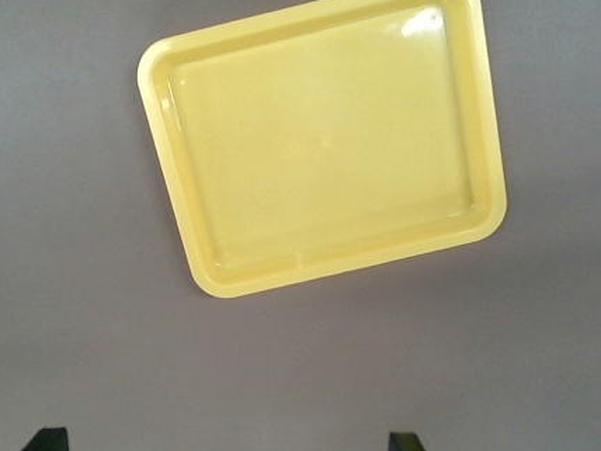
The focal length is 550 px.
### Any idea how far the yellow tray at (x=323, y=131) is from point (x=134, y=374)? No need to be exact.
approximately 13in

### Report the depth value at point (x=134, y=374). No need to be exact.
approximately 24in

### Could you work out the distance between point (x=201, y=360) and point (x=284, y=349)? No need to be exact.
approximately 4in

